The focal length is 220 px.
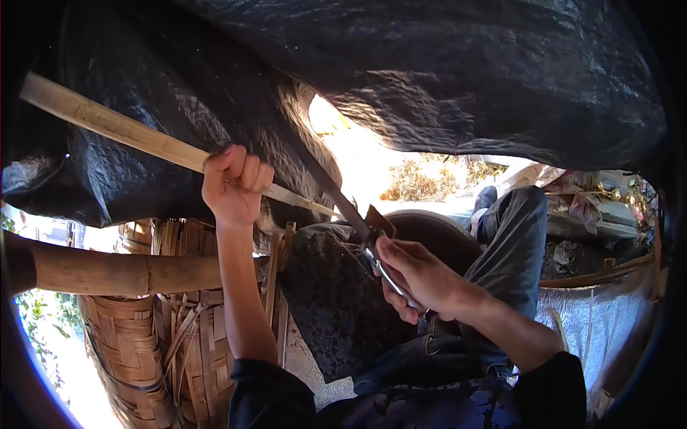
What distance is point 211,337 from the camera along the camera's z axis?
1.552 ft

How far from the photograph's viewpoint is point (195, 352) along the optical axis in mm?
414

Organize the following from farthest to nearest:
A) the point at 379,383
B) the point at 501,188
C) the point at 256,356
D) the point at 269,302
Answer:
the point at 501,188
the point at 269,302
the point at 379,383
the point at 256,356

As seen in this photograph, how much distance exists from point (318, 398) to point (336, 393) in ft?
0.26

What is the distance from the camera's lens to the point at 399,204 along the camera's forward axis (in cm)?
104.1

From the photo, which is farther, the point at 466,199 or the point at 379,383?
the point at 466,199

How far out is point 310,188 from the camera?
70.4cm

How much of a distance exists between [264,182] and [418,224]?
23.89 inches

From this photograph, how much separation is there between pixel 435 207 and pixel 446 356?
795 mm

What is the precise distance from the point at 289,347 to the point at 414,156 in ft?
3.38

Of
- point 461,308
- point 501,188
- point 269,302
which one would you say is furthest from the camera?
point 501,188

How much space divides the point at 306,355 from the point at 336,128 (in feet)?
4.21

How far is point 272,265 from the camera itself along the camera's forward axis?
0.62 m

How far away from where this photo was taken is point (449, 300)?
0.573 feet

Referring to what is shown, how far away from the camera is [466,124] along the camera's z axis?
0.43 meters

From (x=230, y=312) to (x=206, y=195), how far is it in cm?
17.2

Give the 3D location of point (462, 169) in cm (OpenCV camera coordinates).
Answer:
(63.7, -18.9, 100.2)

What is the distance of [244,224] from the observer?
235mm

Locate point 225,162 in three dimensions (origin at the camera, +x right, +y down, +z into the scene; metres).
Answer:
(-0.104, -0.040, 0.179)

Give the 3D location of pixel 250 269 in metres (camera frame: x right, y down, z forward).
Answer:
(-0.116, 0.083, 0.262)

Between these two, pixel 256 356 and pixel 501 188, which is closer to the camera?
pixel 256 356

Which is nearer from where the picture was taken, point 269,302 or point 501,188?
point 269,302

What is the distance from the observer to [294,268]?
1.677 feet
